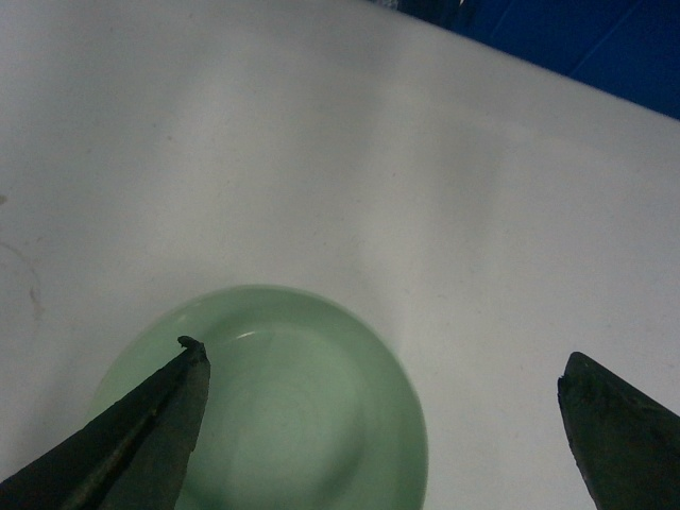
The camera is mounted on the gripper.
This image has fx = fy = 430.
Would you say pixel (490,207) is behind the bowl at (308,414), depth-wise, from the camera's view? True or false?
Answer: True.
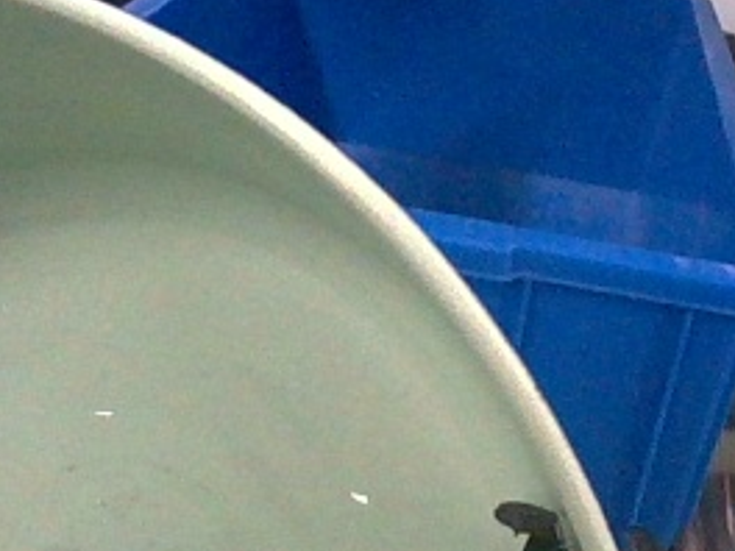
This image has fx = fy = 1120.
Would you say pixel (48,452) is behind pixel (669,196), depth-wise, from the camera's view? True or false?
Answer: False.
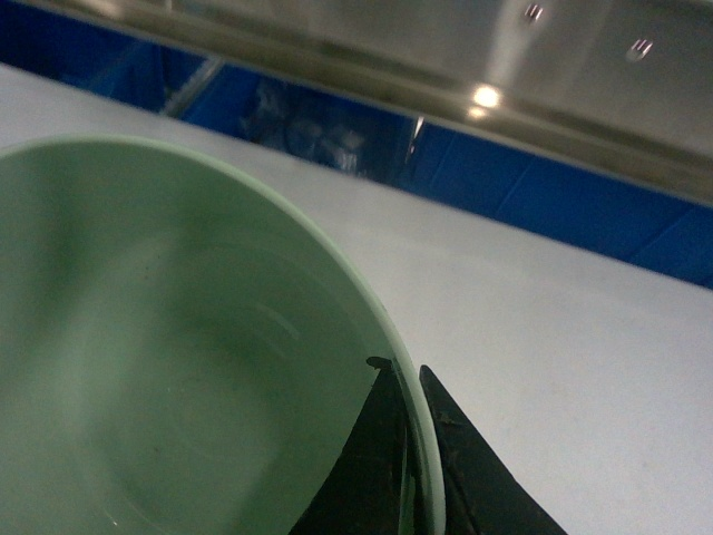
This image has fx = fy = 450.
Would you say pixel (597,120) is behind the green bowl at (167,356), depth-wise, from the camera's view? True or false?
Answer: True.
